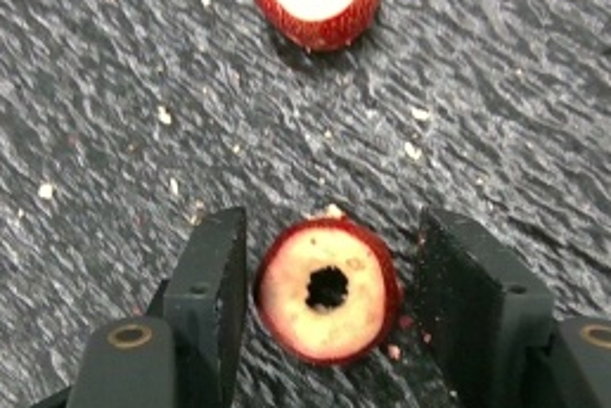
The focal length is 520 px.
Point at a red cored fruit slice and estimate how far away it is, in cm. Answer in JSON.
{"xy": [325, 283], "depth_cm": 10.6}
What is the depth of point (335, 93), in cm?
12.5
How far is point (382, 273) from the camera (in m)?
0.102
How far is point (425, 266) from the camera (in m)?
0.093
